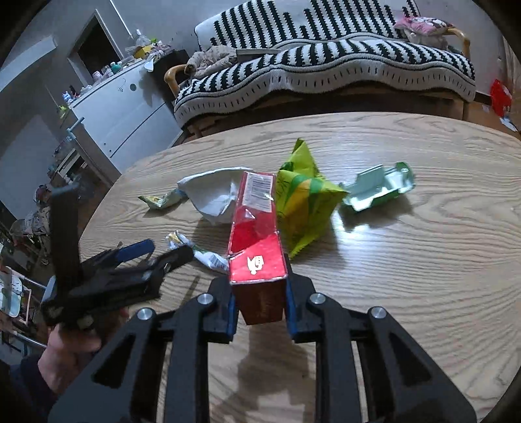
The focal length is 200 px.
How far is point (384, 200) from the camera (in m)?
0.162
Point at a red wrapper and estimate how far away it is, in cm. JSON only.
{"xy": [257, 265], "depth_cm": 8.8}
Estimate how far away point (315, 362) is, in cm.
11.6
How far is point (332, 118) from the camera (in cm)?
29.6
